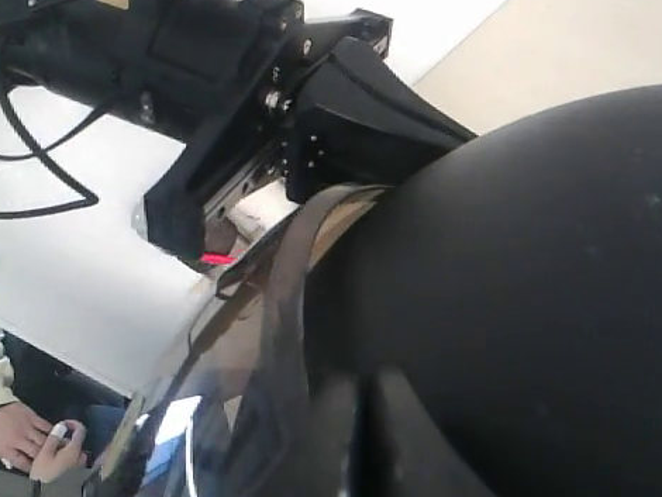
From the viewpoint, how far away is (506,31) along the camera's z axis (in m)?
0.886

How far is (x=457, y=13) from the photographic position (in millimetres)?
944

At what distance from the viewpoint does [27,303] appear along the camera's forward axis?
0.785 metres

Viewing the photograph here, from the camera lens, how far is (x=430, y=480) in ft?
0.267

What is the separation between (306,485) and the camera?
0.080m

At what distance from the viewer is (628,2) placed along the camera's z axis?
77.1 cm

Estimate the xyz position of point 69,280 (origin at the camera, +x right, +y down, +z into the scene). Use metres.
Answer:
(-0.291, 0.036, 0.801)

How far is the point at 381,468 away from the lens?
0.290 ft

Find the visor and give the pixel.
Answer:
(234,401)

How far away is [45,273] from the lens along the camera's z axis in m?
0.787

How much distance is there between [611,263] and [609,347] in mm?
16

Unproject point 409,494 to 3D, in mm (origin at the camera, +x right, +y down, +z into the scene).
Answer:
(9, 28, 78)

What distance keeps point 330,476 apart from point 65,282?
2.543 feet
